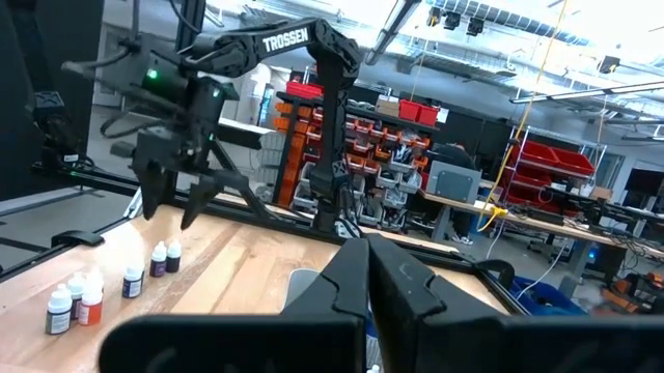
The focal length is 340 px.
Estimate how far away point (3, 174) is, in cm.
210.0
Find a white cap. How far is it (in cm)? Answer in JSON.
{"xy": [60, 295], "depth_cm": 32.2}
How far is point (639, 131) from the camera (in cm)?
440.7
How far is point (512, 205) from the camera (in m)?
2.605
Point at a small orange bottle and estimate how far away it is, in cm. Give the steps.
Pixel: (93, 295)
Opposite edges: (89, 324), (92, 283)
Size in pixels = √((92 − 89)² + (324 − 283)²) = 41 px
Physical size ≈ 4.1 cm
Distance from the camera = focal length × physical size / size in pixels = 340 × 4.1 / 41 = 34.0 cm
